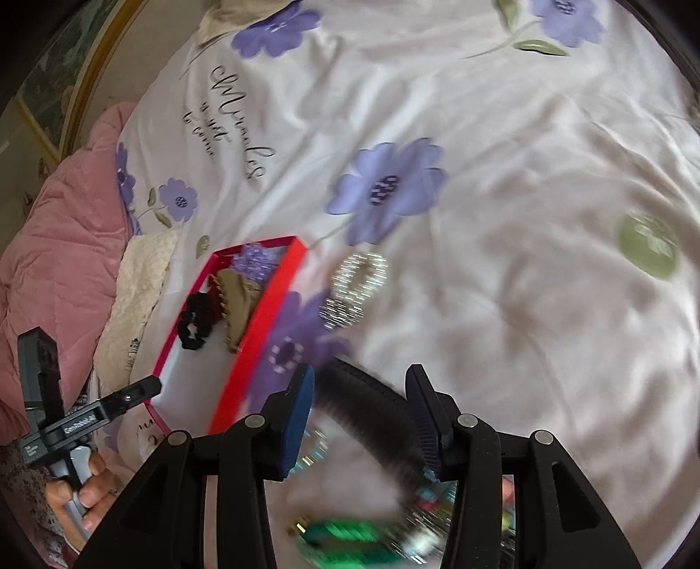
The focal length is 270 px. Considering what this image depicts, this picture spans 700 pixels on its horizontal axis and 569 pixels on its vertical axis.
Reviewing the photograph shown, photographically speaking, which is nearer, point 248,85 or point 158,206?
point 248,85

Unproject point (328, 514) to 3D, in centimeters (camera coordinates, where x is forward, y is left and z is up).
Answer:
(14.5, 1.9, -15.0)

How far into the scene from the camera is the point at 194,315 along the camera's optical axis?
0.344 meters

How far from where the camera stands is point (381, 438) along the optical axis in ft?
0.541

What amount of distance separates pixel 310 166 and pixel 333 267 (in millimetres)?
188

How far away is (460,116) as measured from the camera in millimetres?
276

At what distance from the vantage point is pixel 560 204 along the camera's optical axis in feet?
0.573

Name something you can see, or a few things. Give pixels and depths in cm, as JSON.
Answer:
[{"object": "bedspread", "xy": [502, 218], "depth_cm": 20.5}, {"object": "black comb-like clip", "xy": [372, 415], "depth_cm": 17.5}]

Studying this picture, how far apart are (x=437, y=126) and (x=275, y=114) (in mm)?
267

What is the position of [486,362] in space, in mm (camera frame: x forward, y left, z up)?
(158, -85, -40)

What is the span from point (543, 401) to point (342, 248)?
0.866 ft

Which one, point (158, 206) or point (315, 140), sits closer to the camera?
point (315, 140)

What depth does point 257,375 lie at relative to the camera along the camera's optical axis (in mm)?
262

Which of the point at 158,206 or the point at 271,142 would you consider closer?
the point at 271,142

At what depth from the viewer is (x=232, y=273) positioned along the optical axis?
0.320 metres

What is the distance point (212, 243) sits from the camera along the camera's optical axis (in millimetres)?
469

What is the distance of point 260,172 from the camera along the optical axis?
42.6 cm

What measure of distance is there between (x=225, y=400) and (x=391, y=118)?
41.3cm
